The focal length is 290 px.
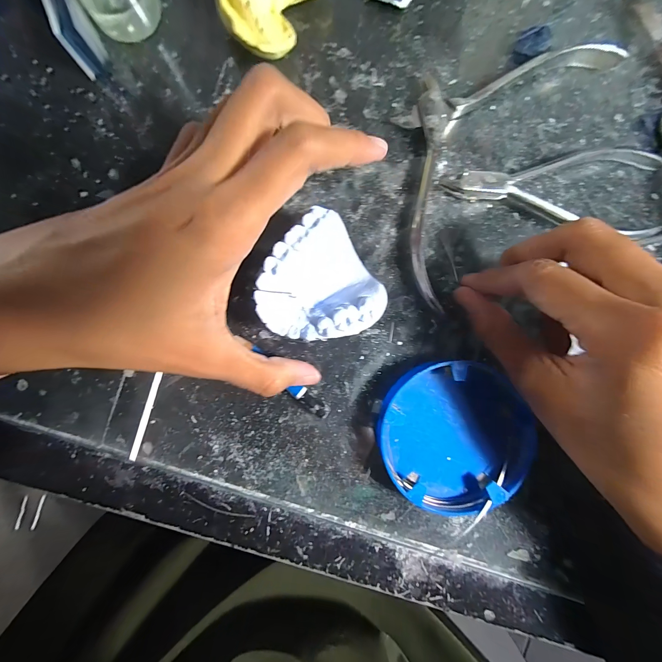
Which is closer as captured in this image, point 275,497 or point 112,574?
point 275,497

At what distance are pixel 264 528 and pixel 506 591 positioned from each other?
0.15 m

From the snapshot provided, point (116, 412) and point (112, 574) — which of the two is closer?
point (116, 412)

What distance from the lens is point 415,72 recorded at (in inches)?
6.21

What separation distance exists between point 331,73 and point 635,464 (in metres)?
0.23

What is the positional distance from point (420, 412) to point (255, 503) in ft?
0.35

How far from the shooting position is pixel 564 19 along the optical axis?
159mm

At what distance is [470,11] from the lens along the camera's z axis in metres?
0.16

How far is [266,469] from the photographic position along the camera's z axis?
0.538 feet

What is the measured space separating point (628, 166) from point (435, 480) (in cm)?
20.8

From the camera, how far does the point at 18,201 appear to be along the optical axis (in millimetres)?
154

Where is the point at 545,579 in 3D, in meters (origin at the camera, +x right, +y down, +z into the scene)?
(0.125, 0.145, 0.166)

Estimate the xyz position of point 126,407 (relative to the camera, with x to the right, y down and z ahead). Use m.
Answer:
(-0.116, 0.043, 0.161)

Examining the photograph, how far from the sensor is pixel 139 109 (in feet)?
0.51

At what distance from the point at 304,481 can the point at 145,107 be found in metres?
0.23

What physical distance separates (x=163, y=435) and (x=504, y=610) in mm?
224

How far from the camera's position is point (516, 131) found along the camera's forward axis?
16.0 centimetres

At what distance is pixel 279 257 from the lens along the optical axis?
0.441 ft

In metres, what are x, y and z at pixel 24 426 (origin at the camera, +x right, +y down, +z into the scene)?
(-0.169, 0.053, 0.157)

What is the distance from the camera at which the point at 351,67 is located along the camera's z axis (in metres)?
0.16

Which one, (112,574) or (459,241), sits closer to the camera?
(459,241)
